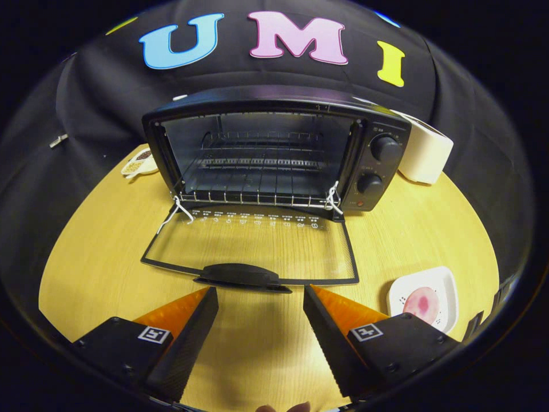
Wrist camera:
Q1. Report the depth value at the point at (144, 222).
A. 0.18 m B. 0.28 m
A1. B. 0.28 m

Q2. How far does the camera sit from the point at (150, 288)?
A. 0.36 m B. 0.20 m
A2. B. 0.20 m

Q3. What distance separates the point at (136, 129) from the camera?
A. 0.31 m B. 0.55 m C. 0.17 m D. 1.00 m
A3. B. 0.55 m

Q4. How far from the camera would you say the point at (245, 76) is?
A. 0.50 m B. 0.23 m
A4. A. 0.50 m

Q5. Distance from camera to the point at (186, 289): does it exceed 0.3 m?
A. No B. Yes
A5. A. No

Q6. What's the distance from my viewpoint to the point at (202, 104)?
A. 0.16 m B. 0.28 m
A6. A. 0.16 m

